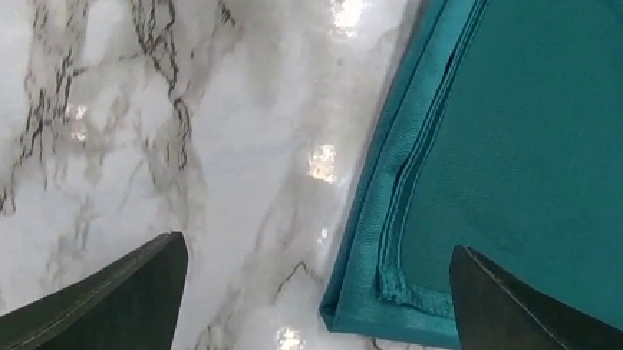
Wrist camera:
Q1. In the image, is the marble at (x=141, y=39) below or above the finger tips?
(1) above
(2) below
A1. (1) above

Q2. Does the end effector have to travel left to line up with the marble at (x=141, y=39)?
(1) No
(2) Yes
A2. (2) Yes

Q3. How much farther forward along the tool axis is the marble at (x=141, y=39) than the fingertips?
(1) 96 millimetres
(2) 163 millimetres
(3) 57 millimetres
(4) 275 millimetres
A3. (3) 57 millimetres

